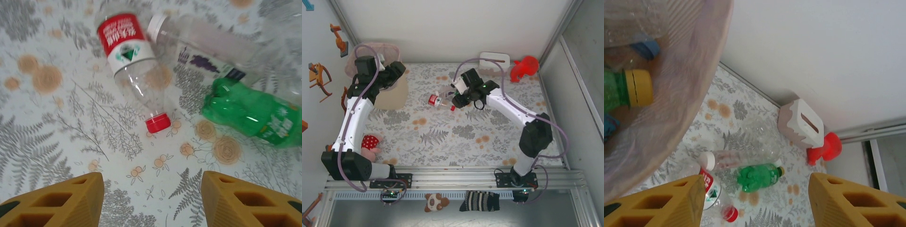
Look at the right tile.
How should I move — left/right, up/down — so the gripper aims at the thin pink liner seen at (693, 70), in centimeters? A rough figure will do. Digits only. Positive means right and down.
(-4, -5)
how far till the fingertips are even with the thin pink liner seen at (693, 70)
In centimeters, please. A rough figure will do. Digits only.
5
